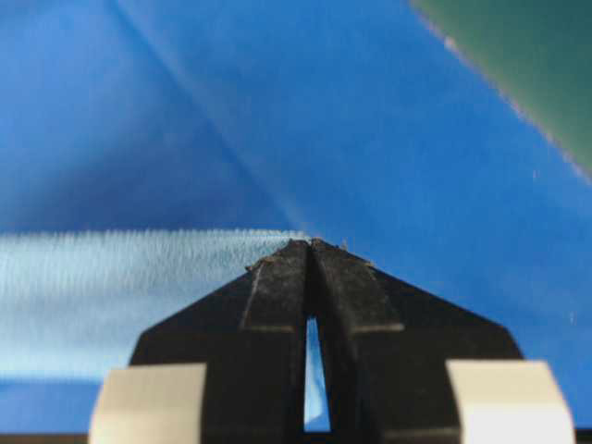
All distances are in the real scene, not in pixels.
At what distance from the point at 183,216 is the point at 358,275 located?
27.1 cm

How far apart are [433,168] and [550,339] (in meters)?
0.122

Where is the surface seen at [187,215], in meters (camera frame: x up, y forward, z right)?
(0.010, 0.373, -0.065)

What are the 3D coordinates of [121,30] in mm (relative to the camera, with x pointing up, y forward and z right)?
(141, 423, -120)

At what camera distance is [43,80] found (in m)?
0.411

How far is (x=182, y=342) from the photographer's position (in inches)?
3.22

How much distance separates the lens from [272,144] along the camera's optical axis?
38.6 cm

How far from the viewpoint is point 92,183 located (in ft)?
1.252

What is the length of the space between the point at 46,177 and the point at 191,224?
0.100 m

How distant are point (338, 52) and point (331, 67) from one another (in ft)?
0.044

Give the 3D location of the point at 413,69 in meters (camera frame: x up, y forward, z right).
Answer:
(0.108, 0.405, 0.082)

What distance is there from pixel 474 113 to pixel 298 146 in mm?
118

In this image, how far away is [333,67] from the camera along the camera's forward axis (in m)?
0.406

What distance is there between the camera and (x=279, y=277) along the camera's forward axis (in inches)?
4.44

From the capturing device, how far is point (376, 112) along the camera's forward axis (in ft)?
1.288

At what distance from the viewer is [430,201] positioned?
0.369 metres

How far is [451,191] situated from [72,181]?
9.39 inches

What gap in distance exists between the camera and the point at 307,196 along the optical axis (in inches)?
14.66
